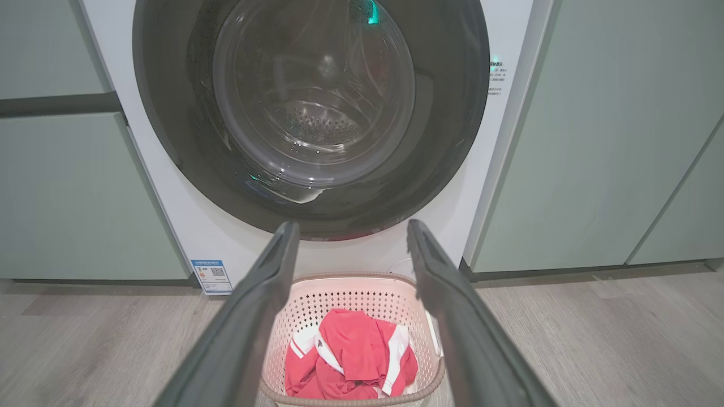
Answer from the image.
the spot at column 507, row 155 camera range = 19.8 inches.
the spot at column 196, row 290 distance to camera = 28.6 inches.
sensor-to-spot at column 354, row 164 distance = 20.4 inches.
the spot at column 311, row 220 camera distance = 20.0 inches.
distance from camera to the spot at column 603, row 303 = 27.3 inches.
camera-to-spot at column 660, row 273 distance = 30.6 inches.
